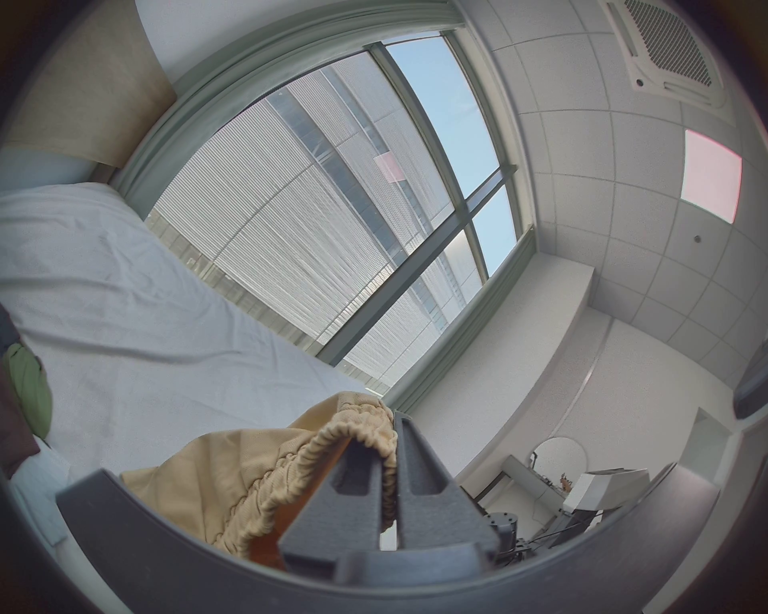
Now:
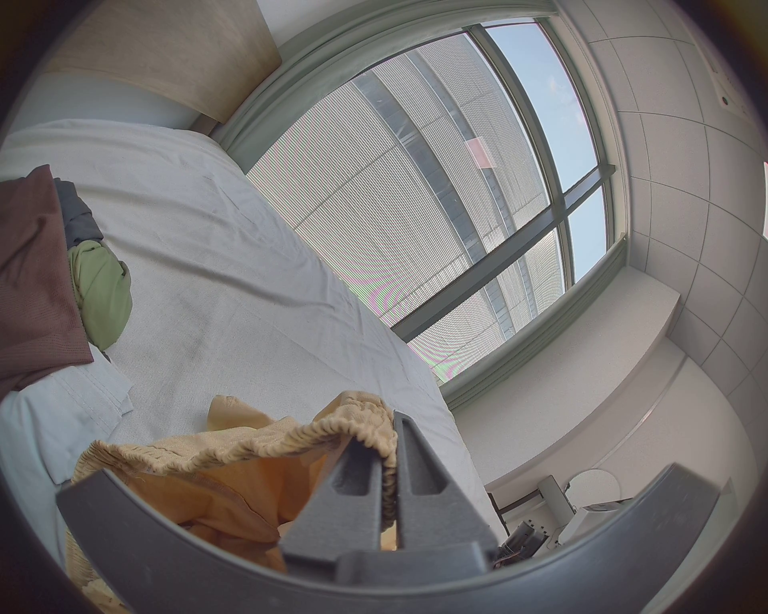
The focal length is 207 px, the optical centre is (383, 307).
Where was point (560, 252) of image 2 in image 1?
[471, 251]
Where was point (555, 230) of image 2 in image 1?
[462, 232]
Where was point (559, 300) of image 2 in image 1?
[479, 293]
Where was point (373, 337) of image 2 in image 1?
[291, 371]
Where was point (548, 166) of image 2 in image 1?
[449, 177]
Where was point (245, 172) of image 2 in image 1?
[144, 215]
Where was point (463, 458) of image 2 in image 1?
hidden
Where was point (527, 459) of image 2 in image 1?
[481, 448]
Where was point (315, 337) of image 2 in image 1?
[219, 390]
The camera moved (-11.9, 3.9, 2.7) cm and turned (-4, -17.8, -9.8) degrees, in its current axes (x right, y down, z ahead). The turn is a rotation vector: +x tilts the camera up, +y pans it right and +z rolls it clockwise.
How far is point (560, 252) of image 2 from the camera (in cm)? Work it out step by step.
In image 1: (471, 251)
Lens distortion: too large to triangulate
Estimated depth ≈ 145.8 cm
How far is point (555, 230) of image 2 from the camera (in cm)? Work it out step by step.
In image 1: (462, 232)
Lens distortion: too large to triangulate
Estimated depth ≈ 134.0 cm
